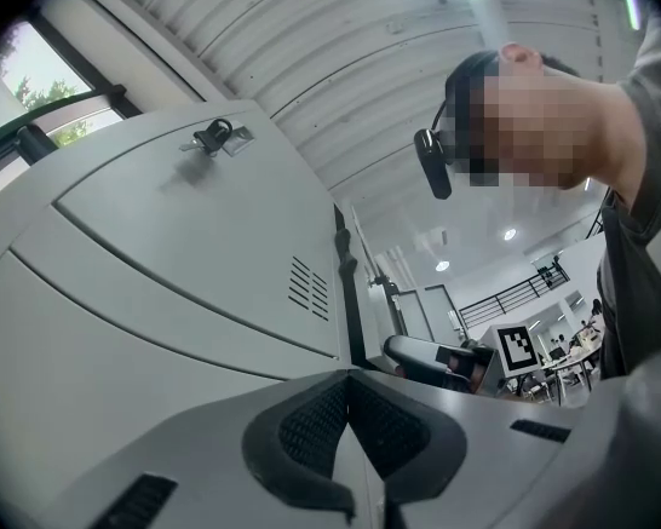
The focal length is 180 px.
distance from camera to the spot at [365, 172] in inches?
59
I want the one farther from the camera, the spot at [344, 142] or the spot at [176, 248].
spot at [344, 142]
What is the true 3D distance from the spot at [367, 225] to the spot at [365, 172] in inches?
22
